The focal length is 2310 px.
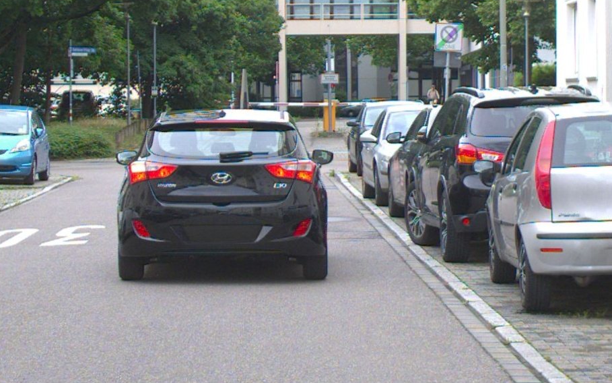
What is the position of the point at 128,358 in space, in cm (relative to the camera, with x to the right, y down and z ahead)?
(-106, 99, 1386)

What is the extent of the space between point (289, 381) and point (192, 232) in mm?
5786

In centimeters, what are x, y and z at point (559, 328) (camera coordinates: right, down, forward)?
(172, 92, 1573)

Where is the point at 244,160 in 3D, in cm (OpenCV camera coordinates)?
(-49, -25, 1871)

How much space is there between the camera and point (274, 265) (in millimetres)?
19220

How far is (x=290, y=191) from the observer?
1880cm

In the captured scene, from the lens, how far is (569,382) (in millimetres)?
12593

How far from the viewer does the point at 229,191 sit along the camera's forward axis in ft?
61.2

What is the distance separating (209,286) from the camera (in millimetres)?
19377

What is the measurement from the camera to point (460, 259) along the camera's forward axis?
74.6ft

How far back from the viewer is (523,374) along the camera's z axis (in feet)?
43.6

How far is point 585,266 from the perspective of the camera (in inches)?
637

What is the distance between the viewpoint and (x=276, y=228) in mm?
18669
